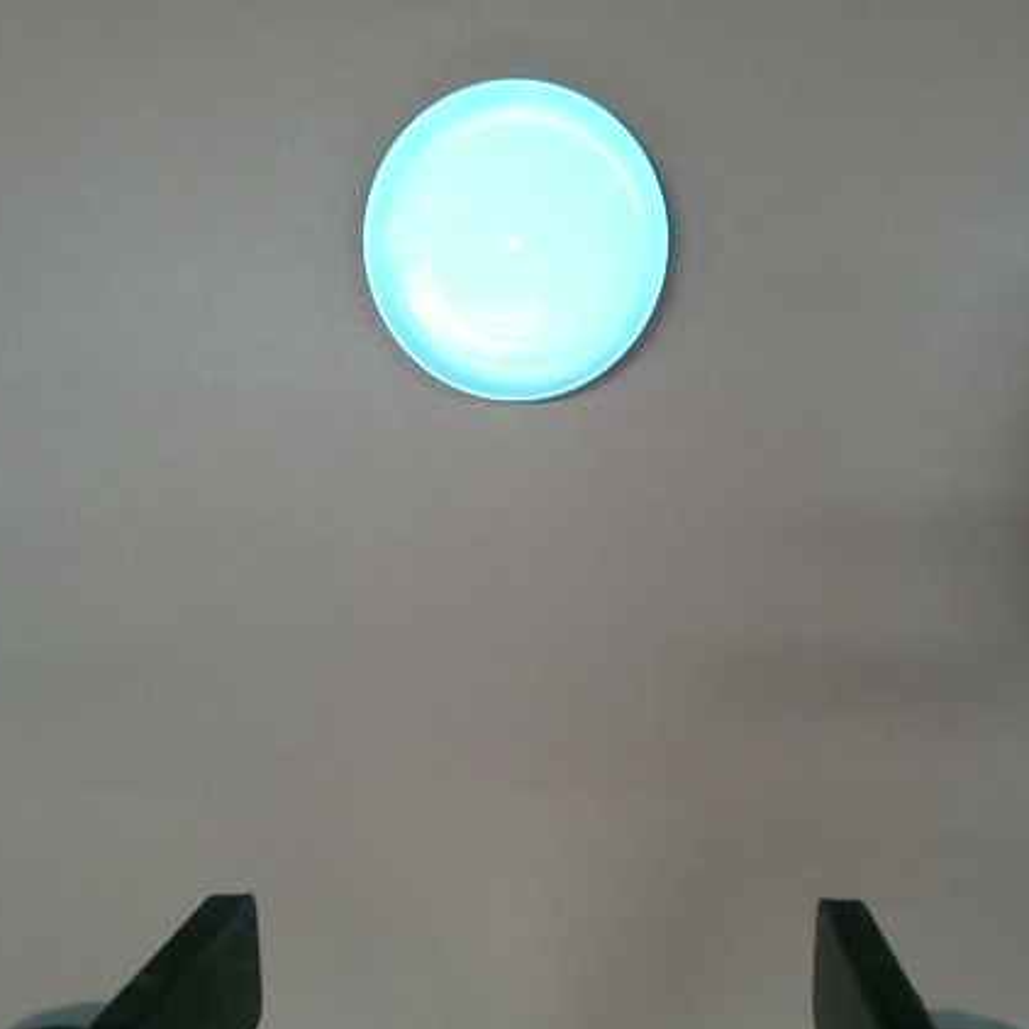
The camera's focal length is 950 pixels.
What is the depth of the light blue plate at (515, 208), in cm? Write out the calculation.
Physical span ~ 18.6 cm
Edge pixels: (515, 81), (515, 401)
Span in pixels = 401 - 81 = 320 px
Depth = focal length * physical span / span in pixels = 950 * 18.6 / 320 = 55.2 cm
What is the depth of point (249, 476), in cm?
62.4
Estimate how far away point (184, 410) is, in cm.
61.8
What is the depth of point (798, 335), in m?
0.59
